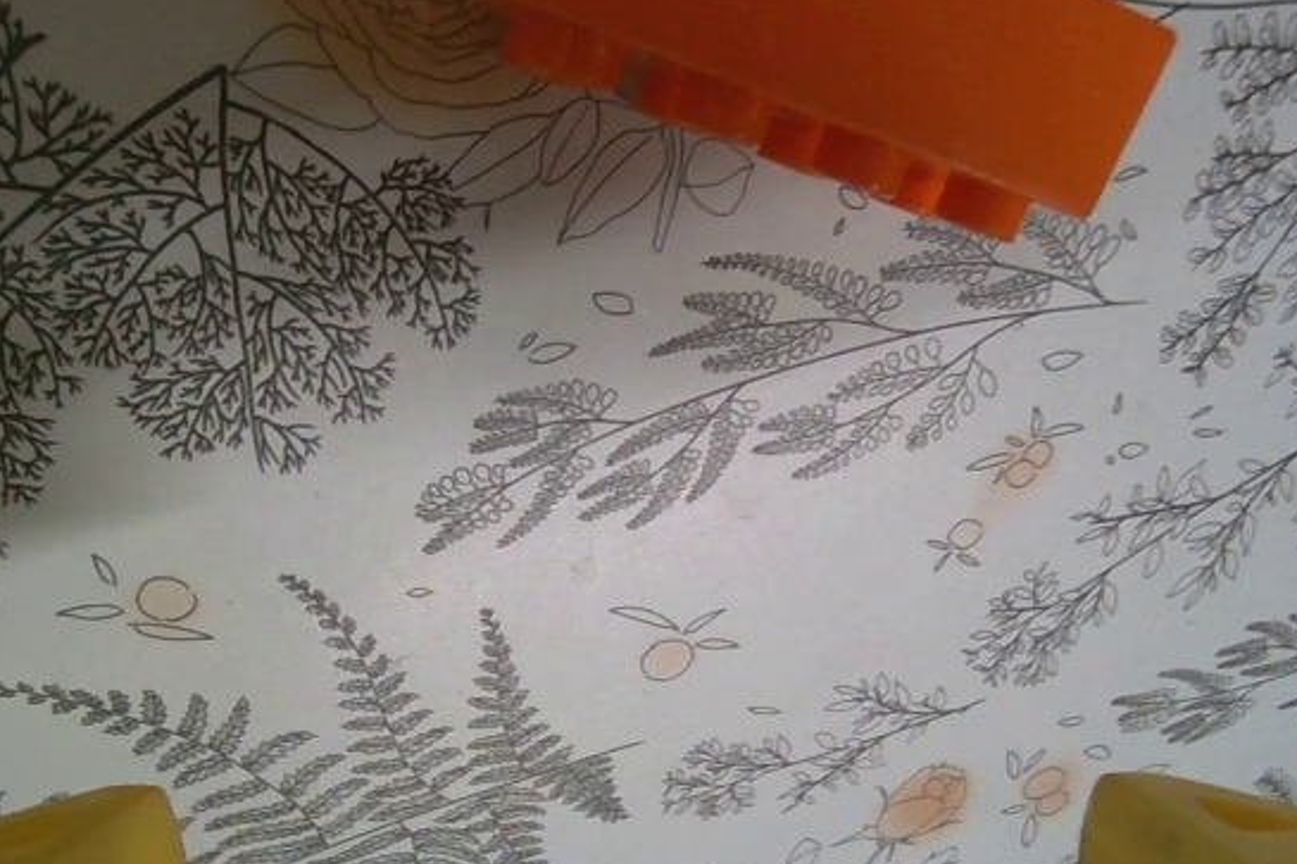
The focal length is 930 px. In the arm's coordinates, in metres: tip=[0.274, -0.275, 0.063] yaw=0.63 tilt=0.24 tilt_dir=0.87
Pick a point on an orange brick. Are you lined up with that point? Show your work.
Orange brick: at (831, 41)
Spot straight below the gripper: (549, 594)
Offset right in the image: about 0.023 m
Offset up in the image: about 0.072 m
Image right, in the arm's axes = (cos(yaw), sin(yaw)) = (cos(0.63), sin(0.63)) = (0.808, 0.589)
Image up, in the arm's axes = (-sin(yaw), cos(yaw)) = (-0.589, 0.808)
Move = offset right * image right + offset up * image up = 0.023 * (0.808, 0.589) + 0.072 * (-0.589, 0.808) = (-0.024, 0.072) m
New position = tip + move = (0.274, -0.275) + (-0.024, 0.072) = (0.250, -0.203) m
Distance to move = sqrt((-0.024)^2 + 0.072^2) = 0.076 m
Lined up (within 0.02 m)? 0.076 >= 0.02, so no
